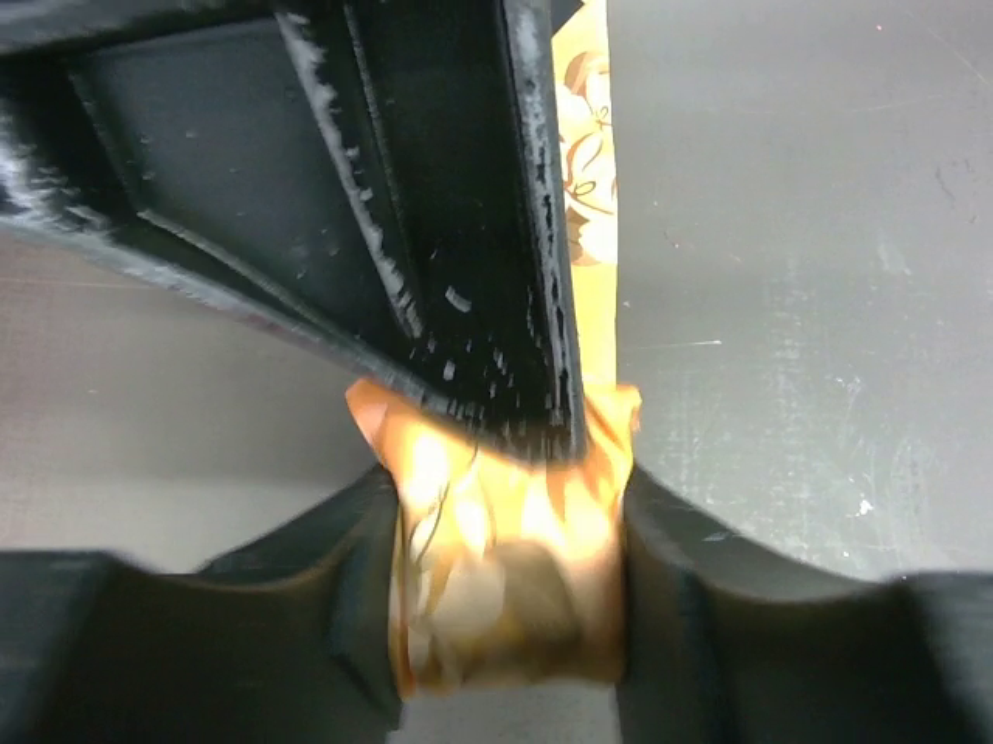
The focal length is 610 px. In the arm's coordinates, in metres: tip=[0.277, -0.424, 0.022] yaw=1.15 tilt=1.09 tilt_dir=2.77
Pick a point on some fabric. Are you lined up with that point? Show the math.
Fabric: pixel (508, 580)
Spot straight below the gripper: (508, 450)
Offset right in the picture ≈ 0.005 m
Offset up in the picture ≈ -0.025 m
Picture right, in the arm's axes = (cos(yaw), sin(yaw)) = (cos(1.15), sin(1.15)) = (0.408, 0.913)
Picture up, in the arm's axes = (-sin(yaw), cos(yaw)) = (-0.913, 0.408)
Move = offset right × picture right + offset up × picture up = 0.005 × (0.408, 0.913) + (-0.025) × (-0.913, 0.408) = (0.025, -0.006) m
New position = tip + move = (0.277, -0.424) + (0.025, -0.006) = (0.302, -0.430) m
Length of the move = √(0.025² + (-0.006)²) = 0.026 m
Lined up (within 0.02 m)? 0.026 ≥ 0.02, so no
